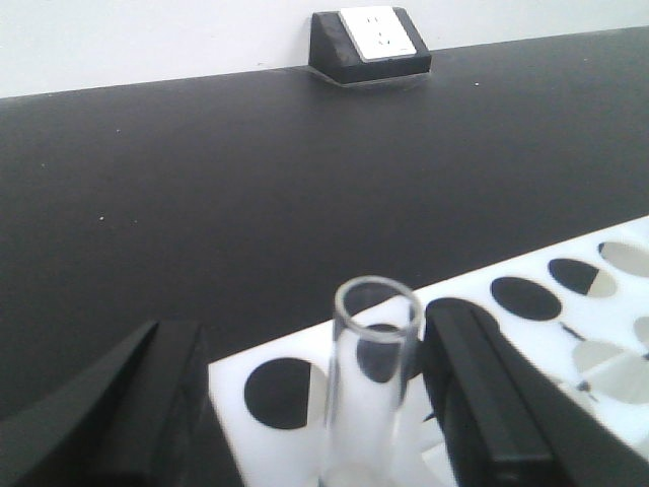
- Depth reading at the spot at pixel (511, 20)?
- 86.5 cm
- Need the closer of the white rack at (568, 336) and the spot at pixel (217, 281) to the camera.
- The white rack at (568, 336)
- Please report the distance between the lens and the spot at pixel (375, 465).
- 10.8 cm
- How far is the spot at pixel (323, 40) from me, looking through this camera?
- 66.5 cm
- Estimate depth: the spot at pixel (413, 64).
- 68.7 cm
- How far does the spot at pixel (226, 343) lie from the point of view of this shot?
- 27.2 cm
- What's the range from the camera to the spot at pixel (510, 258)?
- 35.4 cm
